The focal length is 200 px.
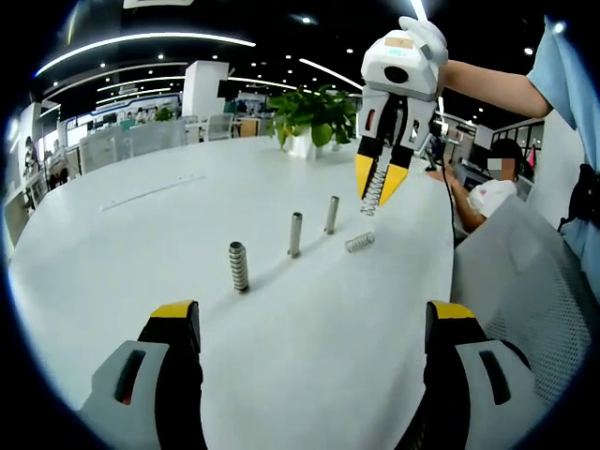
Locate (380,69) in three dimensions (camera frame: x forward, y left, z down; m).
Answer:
(0.132, -0.064, -0.134)

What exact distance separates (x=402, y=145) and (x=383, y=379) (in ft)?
0.713

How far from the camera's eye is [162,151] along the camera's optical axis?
74.6 cm

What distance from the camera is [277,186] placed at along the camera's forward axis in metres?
0.447

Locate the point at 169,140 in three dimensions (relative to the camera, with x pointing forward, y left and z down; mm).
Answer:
(816, 753, -426)

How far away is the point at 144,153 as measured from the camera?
0.717 m

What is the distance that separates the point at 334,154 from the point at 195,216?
29.03 inches

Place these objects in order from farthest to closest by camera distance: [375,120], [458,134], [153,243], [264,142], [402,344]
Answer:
[458,134] > [264,142] > [153,243] > [375,120] > [402,344]

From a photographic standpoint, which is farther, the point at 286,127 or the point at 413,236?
the point at 286,127

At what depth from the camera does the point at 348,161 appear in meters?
0.788

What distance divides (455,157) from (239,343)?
17.965 ft

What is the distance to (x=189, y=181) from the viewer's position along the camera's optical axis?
423 millimetres

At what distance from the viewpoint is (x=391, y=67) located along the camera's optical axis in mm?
123

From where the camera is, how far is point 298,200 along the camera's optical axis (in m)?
0.393

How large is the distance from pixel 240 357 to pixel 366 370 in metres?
0.102

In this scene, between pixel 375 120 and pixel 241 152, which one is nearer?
pixel 375 120

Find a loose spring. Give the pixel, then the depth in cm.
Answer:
[359,244], 27.2 cm

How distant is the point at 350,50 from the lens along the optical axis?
3.337m
